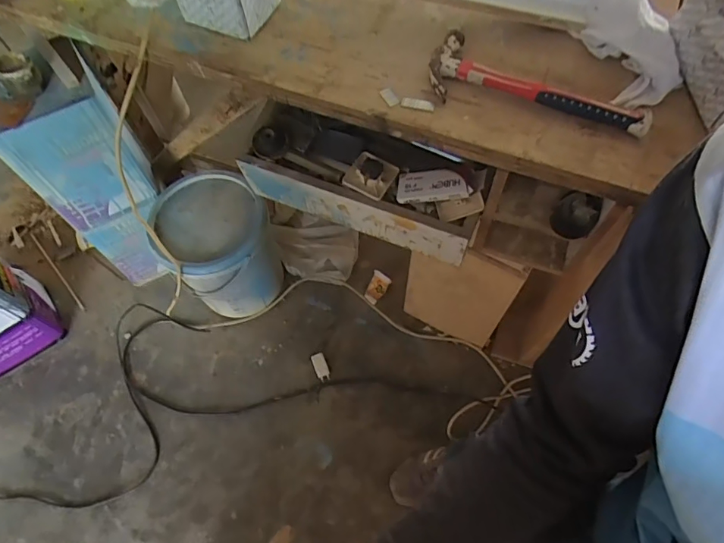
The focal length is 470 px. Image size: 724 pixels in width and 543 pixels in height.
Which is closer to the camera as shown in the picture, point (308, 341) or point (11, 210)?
point (308, 341)

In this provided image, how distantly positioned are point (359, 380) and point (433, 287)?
0.342 metres

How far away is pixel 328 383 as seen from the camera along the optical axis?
4.390ft

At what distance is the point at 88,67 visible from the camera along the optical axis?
1.180 meters

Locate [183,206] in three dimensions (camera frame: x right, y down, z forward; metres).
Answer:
(-0.466, -0.170, 1.222)

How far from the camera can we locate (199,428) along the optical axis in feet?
4.198

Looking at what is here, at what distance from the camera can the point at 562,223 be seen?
745 mm

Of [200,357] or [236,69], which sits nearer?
[236,69]

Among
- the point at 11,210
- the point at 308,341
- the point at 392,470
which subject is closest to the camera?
the point at 392,470

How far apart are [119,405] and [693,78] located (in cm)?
148.1

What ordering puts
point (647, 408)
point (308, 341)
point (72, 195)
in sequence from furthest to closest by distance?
point (308, 341), point (72, 195), point (647, 408)

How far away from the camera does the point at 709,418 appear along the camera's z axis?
0.256 meters

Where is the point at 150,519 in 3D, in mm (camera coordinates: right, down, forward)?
(-533, 626, 1177)

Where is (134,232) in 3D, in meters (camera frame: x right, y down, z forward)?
(-0.626, -0.107, 1.285)

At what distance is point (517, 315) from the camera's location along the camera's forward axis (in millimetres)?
1405

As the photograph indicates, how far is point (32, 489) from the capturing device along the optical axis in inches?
47.68

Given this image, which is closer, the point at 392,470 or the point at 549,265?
the point at 549,265

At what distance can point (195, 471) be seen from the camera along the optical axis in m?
1.218

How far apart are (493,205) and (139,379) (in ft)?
3.669

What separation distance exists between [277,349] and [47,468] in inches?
26.14

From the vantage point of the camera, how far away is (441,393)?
129.9 cm

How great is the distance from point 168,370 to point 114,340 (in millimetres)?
215

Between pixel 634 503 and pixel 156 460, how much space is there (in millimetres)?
1222
